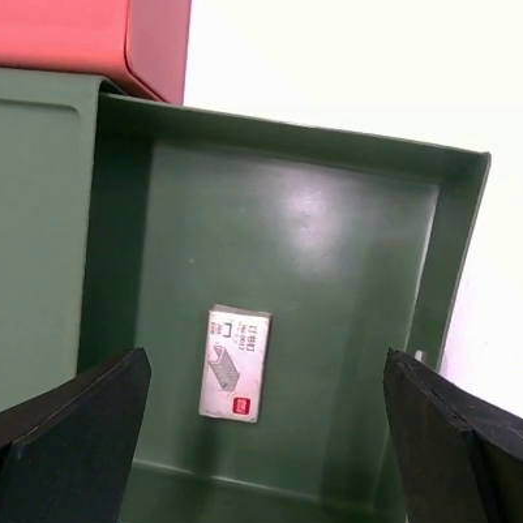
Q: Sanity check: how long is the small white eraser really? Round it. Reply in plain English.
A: Roughly 2in.
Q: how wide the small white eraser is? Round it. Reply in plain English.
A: Roughly 1in.
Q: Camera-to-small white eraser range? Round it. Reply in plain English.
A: Approximately 10in.
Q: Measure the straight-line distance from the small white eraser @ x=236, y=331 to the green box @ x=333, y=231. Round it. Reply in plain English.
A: ~3in
